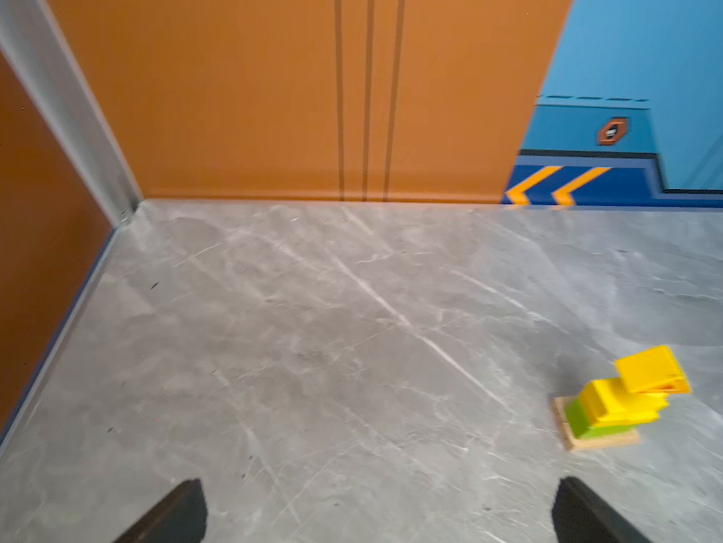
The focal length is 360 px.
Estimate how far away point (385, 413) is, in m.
0.383
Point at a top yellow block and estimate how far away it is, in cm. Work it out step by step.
Location: (651, 371)
Opposite edges: (624, 385), (680, 367)
Size in pixels = sqrt((680 - 624)^2 + (385 - 367)^2) = 59 px
True size: about 4.7 cm
Distance from the camera = focal length * true size / size in pixels = 360 * 4.7 / 59 = 28.7 cm
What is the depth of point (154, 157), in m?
0.536
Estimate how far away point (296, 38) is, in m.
0.440
